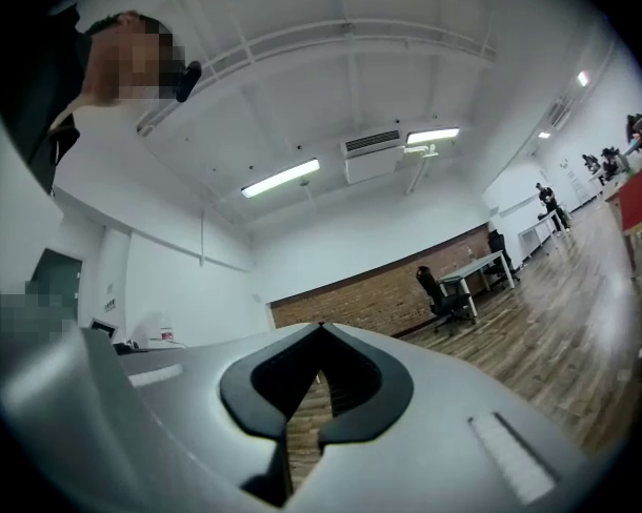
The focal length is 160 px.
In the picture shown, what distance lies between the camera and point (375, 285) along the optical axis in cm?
276.5

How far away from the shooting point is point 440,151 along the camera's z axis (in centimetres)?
243.2

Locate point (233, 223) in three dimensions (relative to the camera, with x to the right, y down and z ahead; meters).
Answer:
(-1.716, -0.630, 2.851)

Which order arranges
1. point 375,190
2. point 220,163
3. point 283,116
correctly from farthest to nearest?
point 375,190, point 220,163, point 283,116

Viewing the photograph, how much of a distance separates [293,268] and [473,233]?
3790 mm

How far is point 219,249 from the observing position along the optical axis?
2300 millimetres

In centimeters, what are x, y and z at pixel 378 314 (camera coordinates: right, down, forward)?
(99.7, 103.3, 263.0)

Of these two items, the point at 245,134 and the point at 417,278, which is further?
the point at 417,278

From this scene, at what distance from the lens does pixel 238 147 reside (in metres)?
1.809

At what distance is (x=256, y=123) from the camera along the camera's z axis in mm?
1578

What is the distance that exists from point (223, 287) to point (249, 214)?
4.810 feet

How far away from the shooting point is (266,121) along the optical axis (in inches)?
62.85

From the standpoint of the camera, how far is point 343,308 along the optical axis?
9.131ft

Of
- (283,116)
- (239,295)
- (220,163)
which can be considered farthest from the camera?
(239,295)

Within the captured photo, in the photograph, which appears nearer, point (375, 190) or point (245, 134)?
point (245, 134)

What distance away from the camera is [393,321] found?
8.348 feet

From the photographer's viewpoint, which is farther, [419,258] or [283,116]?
[419,258]

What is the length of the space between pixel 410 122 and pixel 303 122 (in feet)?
5.943

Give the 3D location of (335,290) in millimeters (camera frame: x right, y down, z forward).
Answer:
(258, 629, 2892)

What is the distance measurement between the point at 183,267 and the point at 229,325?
3.405ft

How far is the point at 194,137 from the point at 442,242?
14.168 feet

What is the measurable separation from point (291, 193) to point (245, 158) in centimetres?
103.8

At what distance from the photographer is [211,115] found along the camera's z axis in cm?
126.7
